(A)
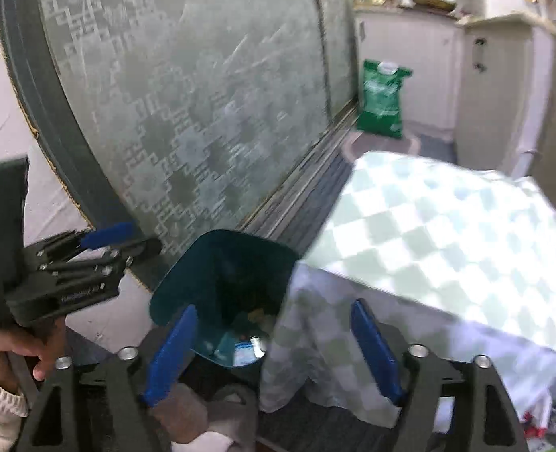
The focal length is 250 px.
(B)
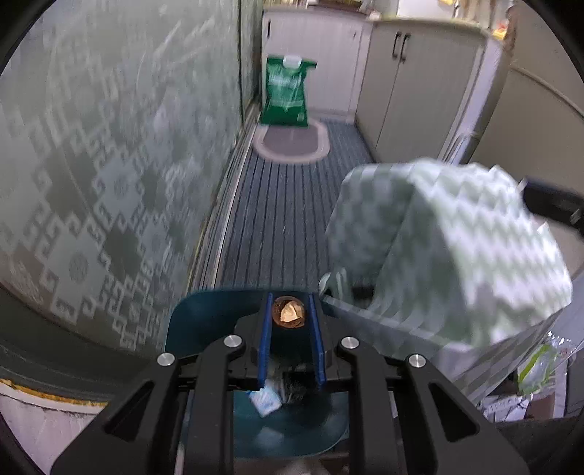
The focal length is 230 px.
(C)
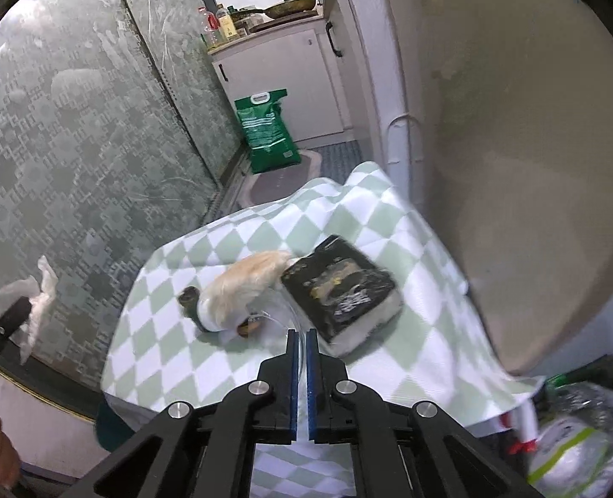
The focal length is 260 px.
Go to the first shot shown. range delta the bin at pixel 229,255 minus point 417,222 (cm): 28.7
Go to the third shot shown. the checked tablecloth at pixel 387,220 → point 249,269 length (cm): 11.2
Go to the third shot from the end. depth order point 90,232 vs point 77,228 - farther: point 77,228
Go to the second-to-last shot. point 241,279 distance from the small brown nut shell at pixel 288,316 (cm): 50.8
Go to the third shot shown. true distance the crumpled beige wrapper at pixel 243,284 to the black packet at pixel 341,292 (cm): 6.6
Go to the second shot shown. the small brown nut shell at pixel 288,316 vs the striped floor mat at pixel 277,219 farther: striped floor mat
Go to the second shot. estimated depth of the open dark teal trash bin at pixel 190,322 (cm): 28.8
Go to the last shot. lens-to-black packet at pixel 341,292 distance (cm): 14.3
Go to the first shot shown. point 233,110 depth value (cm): 49.3
